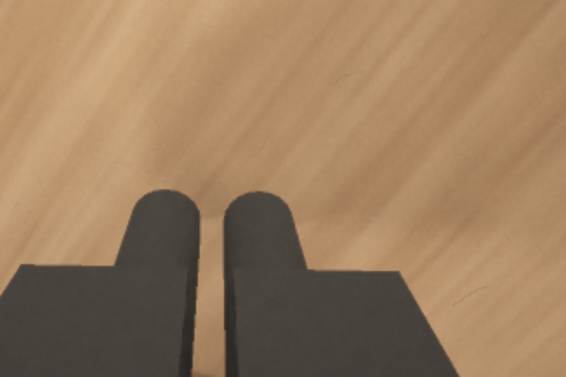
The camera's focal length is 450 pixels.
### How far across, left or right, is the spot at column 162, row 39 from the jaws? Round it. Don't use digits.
left one centimetre

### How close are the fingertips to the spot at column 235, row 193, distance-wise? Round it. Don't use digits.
one centimetre

